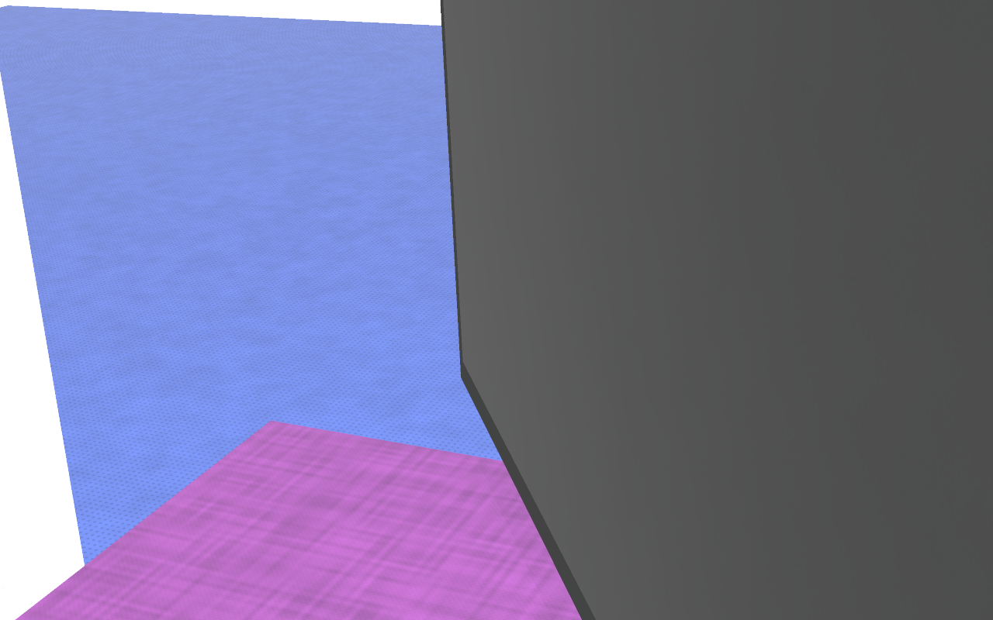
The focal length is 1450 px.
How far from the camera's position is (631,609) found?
37.2cm

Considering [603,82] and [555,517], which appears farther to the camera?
[555,517]

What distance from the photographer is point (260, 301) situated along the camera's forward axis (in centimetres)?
276.7

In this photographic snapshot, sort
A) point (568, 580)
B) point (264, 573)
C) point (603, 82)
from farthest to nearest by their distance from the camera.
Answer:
point (264, 573), point (568, 580), point (603, 82)

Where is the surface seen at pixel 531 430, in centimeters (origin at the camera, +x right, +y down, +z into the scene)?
(1.1, 3.9, 46.7)

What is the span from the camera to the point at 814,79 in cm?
22.6

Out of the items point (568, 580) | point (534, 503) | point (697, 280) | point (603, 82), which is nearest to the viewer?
point (697, 280)

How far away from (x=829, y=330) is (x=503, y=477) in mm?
445

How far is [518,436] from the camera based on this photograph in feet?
1.606

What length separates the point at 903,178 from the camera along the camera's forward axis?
201 millimetres

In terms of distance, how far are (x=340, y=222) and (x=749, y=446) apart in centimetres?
295.1

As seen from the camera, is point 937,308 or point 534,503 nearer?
point 937,308

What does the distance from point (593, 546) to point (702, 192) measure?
0.499 feet

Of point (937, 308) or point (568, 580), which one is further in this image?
point (568, 580)

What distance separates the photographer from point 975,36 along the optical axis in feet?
0.586

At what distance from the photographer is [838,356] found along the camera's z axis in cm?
22.9

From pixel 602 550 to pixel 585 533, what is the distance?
0.058 ft

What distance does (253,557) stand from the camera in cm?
61.2

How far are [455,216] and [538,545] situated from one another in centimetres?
14.9

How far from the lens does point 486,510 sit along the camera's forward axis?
641 mm

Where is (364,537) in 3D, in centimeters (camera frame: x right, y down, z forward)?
(-5.7, 9.8, 62.3)

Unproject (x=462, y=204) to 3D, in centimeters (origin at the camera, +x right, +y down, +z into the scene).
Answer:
(-1.3, -3.9, 54.0)

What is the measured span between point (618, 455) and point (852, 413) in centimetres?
14.3
